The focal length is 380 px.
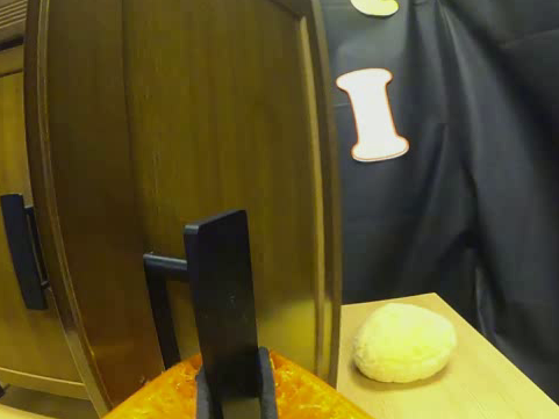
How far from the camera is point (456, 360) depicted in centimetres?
55.1

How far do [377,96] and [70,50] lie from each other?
107.2cm

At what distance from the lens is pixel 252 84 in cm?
22.8

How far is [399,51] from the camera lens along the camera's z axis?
3.482ft

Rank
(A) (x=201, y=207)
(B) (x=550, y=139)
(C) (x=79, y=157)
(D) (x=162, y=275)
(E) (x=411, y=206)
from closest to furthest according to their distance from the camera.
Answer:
(C) (x=79, y=157), (D) (x=162, y=275), (A) (x=201, y=207), (B) (x=550, y=139), (E) (x=411, y=206)

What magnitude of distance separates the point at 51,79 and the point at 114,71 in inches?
1.18

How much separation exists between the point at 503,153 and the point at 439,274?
468 millimetres

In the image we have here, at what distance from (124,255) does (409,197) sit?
1057mm

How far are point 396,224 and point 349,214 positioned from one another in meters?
0.156

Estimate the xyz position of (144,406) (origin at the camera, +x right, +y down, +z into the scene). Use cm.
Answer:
(-3.8, 6.7, 9.2)

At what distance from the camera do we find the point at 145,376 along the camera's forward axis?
14.0cm

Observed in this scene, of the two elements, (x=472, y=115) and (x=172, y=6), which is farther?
(x=472, y=115)

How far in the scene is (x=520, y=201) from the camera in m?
0.783

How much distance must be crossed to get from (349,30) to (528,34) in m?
0.574

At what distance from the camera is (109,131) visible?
0.412ft

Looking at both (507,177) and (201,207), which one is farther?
(507,177)

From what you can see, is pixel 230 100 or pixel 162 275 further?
pixel 230 100

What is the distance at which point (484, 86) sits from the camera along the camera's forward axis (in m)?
0.863

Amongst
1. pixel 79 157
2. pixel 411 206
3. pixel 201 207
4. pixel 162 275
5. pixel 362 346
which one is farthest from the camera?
pixel 411 206

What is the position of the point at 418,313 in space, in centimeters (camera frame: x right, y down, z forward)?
(22.2, 18.6, 54.2)

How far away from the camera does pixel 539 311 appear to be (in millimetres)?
701

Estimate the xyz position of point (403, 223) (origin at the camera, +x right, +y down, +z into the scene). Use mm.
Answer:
(378, 49, 1094)

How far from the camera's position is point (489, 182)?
0.869m
